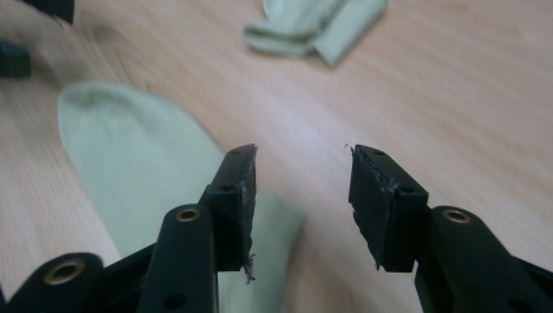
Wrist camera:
the surface at <286, 128> distance from the surface at <466, 33> (millimeters):
159
sock (x, y):
<129, 150>
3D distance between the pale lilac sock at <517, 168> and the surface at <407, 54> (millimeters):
Pale lilac sock not visible.
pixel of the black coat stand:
No black coat stand in this image.
